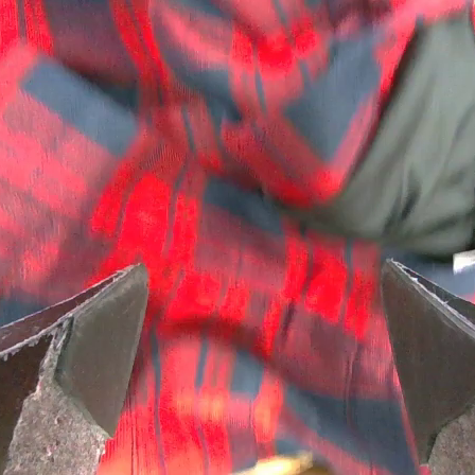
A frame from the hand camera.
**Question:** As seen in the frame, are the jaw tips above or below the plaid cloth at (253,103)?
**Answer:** Below.

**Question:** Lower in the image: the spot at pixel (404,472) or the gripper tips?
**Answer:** The spot at pixel (404,472).

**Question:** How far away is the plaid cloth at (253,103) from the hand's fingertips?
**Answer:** About 7.5 cm.

